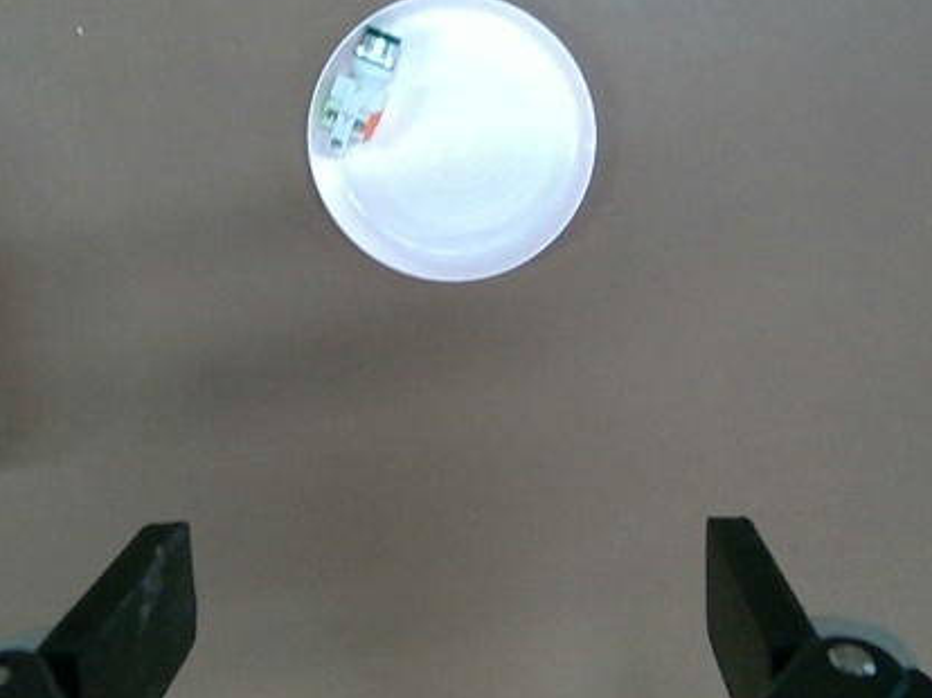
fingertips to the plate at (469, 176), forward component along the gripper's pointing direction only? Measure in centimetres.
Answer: 42.2 cm.
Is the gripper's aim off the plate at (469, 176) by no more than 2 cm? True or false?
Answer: False.
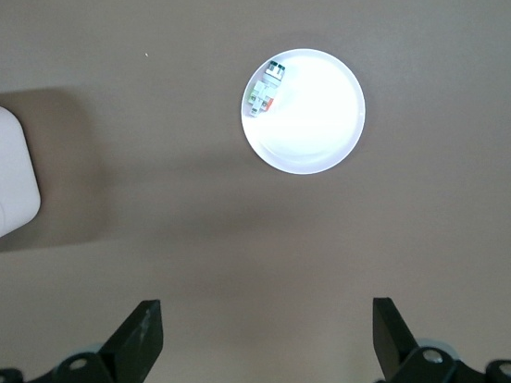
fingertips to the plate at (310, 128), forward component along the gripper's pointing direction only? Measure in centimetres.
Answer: 40.2 cm.
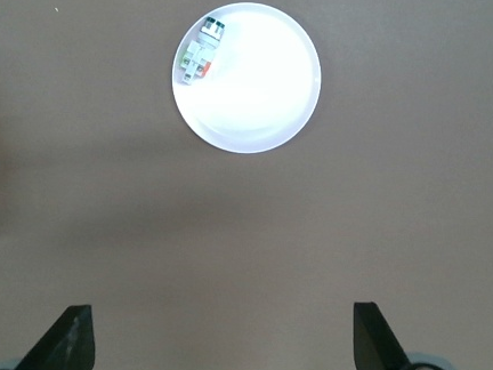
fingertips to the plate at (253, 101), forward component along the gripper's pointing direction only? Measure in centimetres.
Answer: 41.6 cm.
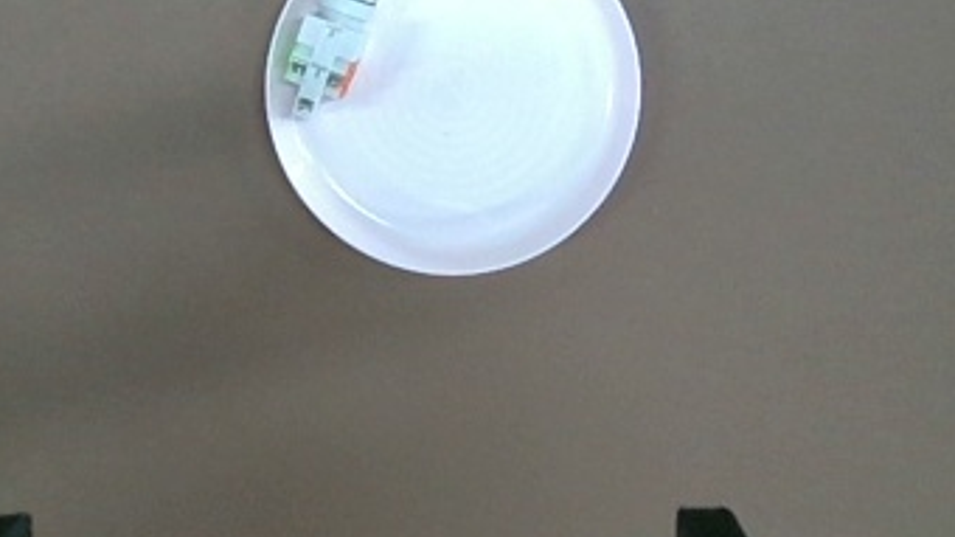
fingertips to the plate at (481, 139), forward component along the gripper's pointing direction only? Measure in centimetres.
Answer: 39.5 cm.
